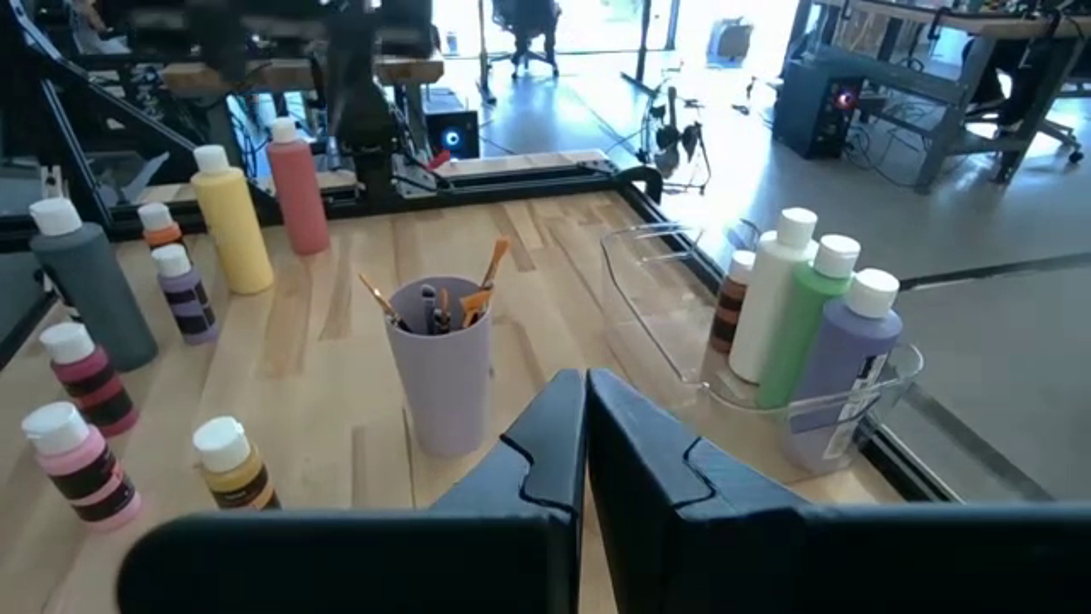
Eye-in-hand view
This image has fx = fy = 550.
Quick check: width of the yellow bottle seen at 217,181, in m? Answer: Best guess: 0.049 m.
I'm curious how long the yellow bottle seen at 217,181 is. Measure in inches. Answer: Best guess, 6.5 in.
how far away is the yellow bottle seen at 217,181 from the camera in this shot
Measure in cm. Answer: Roughly 55.3 cm.
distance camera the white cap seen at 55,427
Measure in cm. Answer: The depth is 33.7 cm.
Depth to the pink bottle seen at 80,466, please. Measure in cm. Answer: Around 35.3 cm.
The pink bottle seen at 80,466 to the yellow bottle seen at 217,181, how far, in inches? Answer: Looks like 12.0 in.
